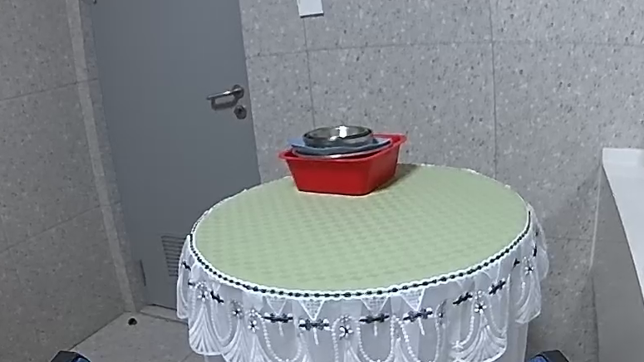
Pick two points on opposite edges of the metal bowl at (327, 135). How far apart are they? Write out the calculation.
True span ≈ 13.5 cm
Edges: (303, 140), (371, 133)
Span in pixels = √((371 - 303)² + (140 - 133)²) = 68 px
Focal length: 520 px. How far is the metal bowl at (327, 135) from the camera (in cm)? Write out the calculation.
Distance from the camera = focal length · true span / span in pixels = 520 · 13.5 / 68 = 103.2 cm
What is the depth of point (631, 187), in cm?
105.7
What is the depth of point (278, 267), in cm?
70.8
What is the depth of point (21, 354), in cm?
187.6
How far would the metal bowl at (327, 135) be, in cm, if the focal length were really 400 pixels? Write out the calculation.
Distance from the camera = focal length · true span / span in pixels = 400 · 13.5 / 68 = 79.4 cm
